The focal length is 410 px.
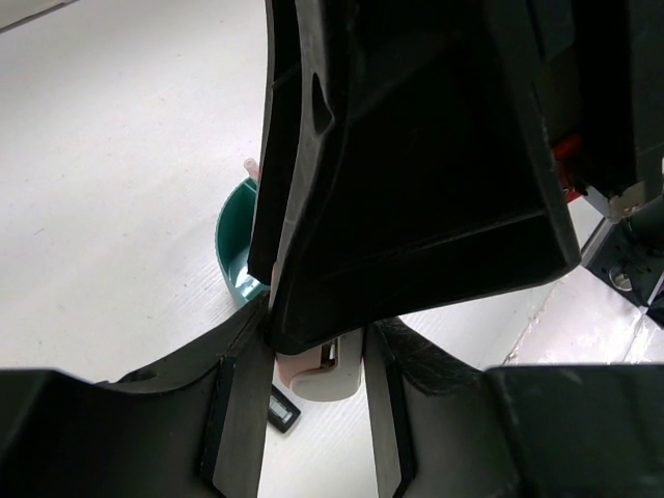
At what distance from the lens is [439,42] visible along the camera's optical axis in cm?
5.2

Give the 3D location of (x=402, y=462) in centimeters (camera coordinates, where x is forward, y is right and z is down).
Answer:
(6.6, 1.1, 3.4)

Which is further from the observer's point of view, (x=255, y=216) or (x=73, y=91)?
(x=73, y=91)

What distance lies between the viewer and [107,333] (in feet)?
1.205

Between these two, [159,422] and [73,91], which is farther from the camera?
[73,91]

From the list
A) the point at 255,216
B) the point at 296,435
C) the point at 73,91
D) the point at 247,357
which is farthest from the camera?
the point at 73,91

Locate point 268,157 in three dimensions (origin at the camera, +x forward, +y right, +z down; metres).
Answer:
(0.105, -0.017, -0.025)

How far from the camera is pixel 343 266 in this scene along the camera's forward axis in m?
0.090

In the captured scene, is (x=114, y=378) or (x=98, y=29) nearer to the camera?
(x=114, y=378)

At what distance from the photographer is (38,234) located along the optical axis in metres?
0.398

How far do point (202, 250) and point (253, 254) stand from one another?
30.6 cm

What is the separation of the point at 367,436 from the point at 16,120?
504 millimetres

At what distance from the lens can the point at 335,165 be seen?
0.224ft

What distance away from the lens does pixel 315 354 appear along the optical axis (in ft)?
0.431

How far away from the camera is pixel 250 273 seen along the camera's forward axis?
13.1cm

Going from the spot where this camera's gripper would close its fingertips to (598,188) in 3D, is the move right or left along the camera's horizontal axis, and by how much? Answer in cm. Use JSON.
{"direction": "right", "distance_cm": 5.6}

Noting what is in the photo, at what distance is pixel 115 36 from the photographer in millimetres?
519

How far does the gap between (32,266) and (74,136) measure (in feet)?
0.518

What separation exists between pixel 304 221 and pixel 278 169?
34 millimetres

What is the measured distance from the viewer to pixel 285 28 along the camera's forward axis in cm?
8.5

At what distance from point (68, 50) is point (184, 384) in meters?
0.601

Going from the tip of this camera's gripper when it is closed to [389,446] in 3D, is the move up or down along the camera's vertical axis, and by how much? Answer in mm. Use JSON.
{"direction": "down", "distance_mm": 19}

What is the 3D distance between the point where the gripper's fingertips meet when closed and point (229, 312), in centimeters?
26.1

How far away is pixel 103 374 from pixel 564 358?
44.2 cm

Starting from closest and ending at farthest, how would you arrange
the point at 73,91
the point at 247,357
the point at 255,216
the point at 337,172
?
the point at 337,172, the point at 247,357, the point at 255,216, the point at 73,91

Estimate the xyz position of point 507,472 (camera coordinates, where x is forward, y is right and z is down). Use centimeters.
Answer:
(3.2, 1.4, 1.7)

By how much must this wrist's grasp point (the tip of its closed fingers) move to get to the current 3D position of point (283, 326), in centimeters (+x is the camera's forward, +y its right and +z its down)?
(-4.5, -0.7, 0.2)
